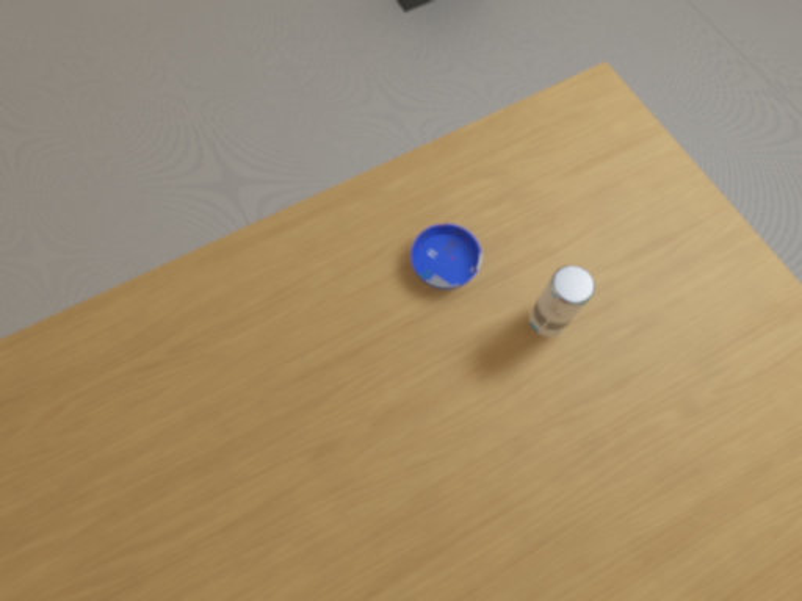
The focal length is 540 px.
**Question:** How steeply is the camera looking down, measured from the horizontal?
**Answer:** Around 69°

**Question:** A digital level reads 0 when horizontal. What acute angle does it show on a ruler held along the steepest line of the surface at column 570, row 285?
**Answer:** Around 0°

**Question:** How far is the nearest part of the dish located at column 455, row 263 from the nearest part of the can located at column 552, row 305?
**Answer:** Around 9 cm

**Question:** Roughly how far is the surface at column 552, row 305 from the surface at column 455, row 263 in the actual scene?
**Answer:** Around 18 cm

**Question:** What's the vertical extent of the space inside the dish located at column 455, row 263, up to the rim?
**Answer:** Around 2 cm

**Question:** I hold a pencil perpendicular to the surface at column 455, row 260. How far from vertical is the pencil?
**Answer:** Around 0°

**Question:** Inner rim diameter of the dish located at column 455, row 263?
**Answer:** Around 10 cm

